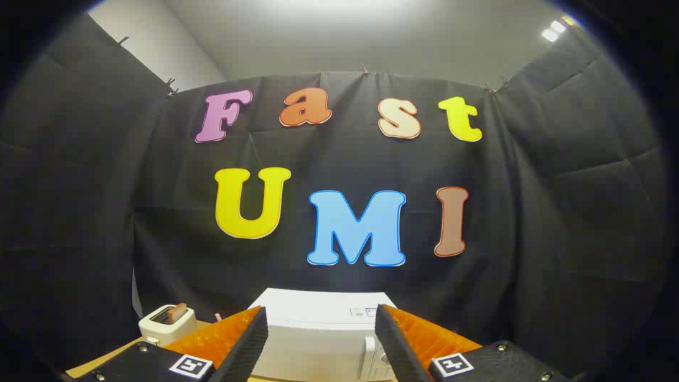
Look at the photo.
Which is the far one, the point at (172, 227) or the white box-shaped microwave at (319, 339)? The point at (172, 227).
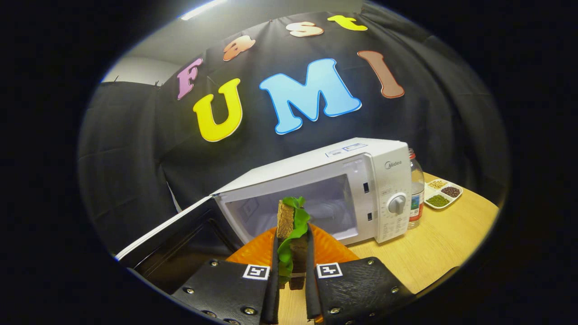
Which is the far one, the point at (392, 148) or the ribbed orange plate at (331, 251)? The point at (392, 148).
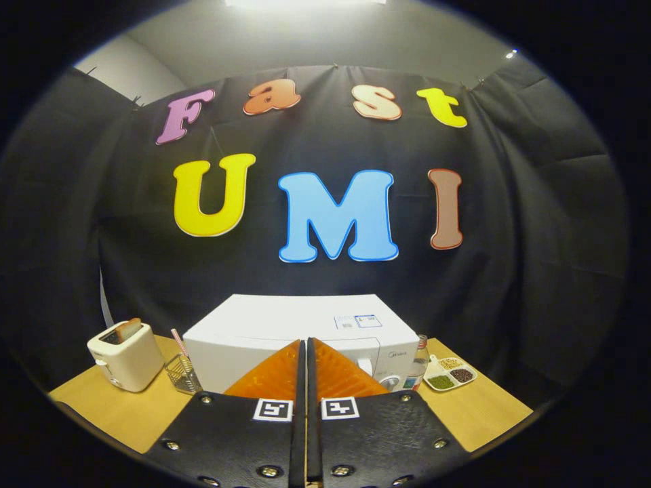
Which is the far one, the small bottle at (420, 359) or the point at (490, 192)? The point at (490, 192).
